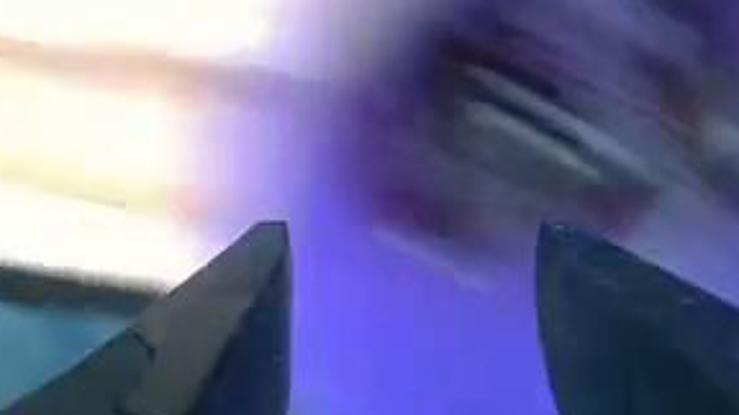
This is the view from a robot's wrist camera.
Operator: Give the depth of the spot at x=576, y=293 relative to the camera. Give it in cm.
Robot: Maybe 9.2 centimeters.
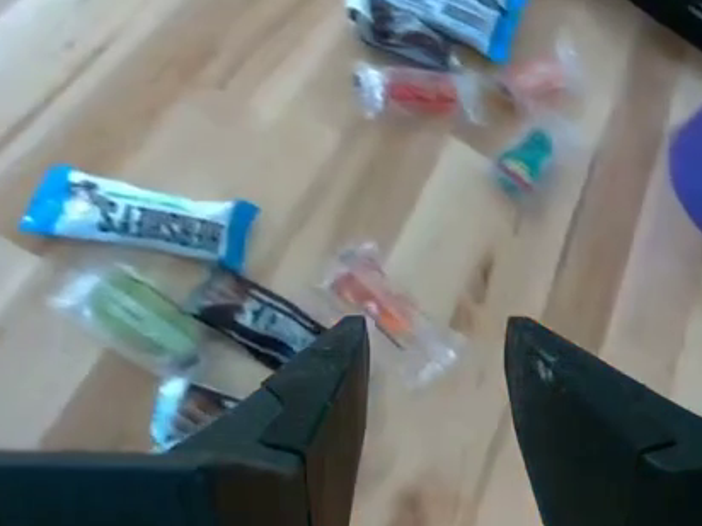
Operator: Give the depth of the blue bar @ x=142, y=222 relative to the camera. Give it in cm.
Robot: Maybe 25.0 centimeters.
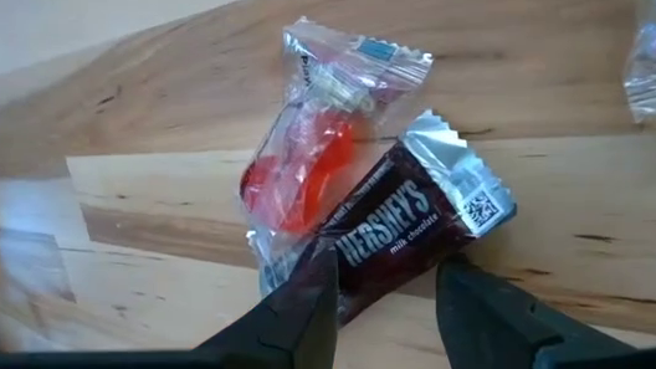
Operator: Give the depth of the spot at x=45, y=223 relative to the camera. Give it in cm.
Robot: Maybe 18.5 centimeters.
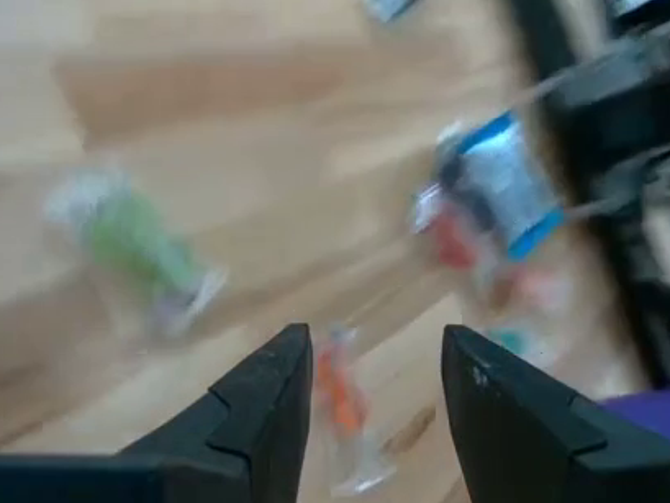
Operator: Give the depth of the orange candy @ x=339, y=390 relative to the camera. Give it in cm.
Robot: Maybe 25.5 centimeters.
